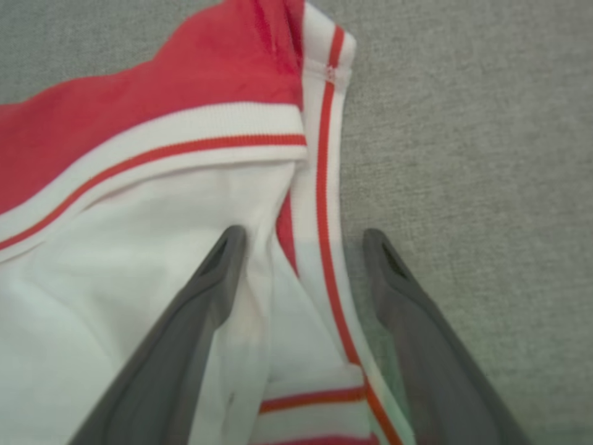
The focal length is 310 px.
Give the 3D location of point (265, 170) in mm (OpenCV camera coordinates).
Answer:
(-10, -17, 95)

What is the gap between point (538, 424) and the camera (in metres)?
0.082

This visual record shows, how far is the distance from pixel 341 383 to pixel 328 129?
0.259ft

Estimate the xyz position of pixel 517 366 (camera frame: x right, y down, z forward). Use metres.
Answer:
(0.065, 0.042, 0.085)

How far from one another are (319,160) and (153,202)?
0.178 ft

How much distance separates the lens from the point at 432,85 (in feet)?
0.327

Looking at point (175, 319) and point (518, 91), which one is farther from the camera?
point (518, 91)

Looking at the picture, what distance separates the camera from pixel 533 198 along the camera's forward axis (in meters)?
0.090

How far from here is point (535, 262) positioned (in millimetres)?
87

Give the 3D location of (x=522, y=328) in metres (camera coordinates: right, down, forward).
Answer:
(0.067, 0.031, 0.086)

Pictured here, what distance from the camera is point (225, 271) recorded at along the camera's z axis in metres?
0.083

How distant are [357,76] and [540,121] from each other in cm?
6.2

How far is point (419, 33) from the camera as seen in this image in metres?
0.104

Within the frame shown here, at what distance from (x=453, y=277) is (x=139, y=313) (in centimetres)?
10.1

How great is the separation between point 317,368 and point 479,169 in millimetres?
80

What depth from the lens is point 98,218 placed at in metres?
0.099

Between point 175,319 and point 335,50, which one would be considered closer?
point 175,319

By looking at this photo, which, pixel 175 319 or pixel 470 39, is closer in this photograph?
pixel 175 319

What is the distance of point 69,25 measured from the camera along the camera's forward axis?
0.433 ft

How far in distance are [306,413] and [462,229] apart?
2.84 inches

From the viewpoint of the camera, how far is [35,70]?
130 mm
